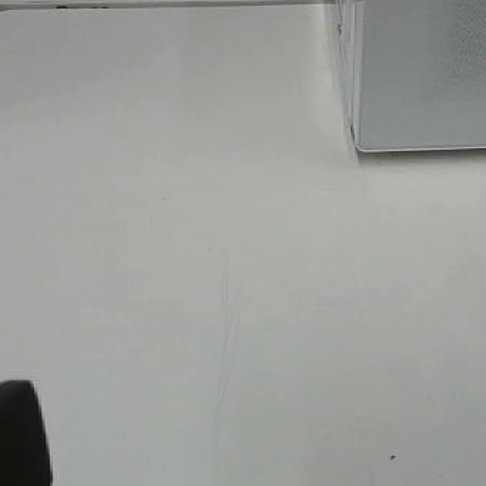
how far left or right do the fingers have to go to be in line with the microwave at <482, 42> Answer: 4.2 inches right
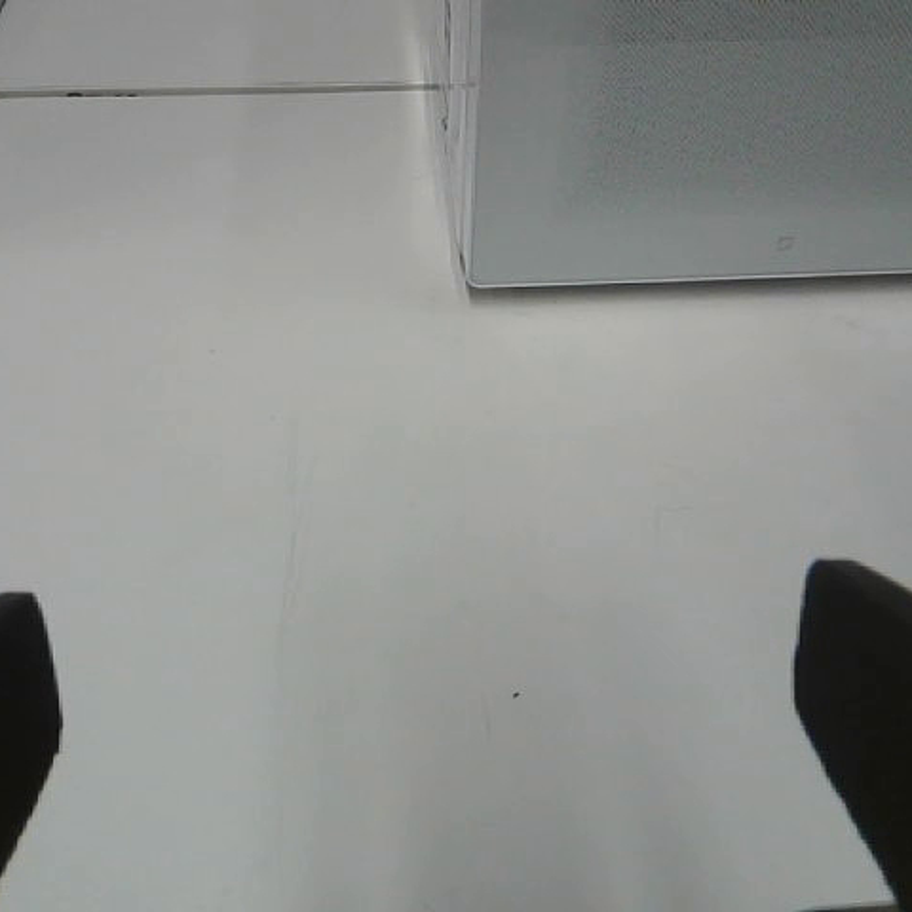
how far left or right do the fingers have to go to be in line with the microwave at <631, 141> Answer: 4.1 inches right
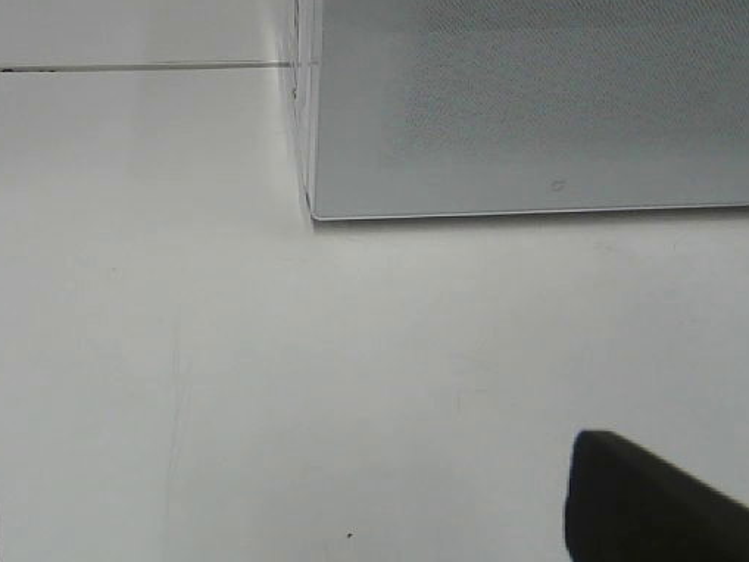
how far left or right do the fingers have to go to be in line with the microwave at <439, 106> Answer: 4.2 inches right
